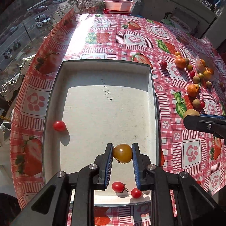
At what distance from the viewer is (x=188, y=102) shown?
0.241m

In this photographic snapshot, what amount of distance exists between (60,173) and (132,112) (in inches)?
7.04

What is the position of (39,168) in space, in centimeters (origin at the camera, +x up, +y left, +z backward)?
(-11.5, 16.2, -16.8)

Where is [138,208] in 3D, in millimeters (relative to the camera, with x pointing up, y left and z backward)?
(-206, -49, -158)

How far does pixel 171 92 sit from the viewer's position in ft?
0.803

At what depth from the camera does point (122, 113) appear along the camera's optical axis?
0.216 meters

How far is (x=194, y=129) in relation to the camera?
0.350 ft

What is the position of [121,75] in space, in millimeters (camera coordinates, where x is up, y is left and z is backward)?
(88, -18, -242)

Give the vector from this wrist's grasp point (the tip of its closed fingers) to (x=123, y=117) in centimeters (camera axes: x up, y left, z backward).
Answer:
(3.3, -1.0, -8.6)

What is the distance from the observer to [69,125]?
0.668 feet

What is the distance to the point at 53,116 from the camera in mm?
201

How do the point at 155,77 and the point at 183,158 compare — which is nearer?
the point at 183,158

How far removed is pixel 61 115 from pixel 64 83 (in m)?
0.080

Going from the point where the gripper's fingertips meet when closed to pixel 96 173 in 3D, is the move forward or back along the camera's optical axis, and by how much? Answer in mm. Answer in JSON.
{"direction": "back", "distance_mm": 54}

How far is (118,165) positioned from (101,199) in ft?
0.260

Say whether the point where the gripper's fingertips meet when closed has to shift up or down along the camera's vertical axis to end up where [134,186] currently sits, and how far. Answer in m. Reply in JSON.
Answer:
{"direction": "down", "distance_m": 0.104}

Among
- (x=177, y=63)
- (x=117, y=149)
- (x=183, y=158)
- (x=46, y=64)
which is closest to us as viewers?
(x=117, y=149)

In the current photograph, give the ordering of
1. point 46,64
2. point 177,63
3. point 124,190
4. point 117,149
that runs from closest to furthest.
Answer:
point 117,149
point 124,190
point 46,64
point 177,63

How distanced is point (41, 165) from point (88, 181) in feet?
0.619

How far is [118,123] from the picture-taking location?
210 mm

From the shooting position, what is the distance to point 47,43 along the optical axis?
22.4 cm

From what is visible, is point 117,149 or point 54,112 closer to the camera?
point 117,149

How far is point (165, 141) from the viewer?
208 millimetres

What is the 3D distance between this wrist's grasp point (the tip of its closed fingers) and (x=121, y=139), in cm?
7.4

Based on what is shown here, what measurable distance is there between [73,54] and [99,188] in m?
0.323

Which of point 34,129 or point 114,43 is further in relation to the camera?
point 114,43

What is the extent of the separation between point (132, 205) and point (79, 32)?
54.4 centimetres
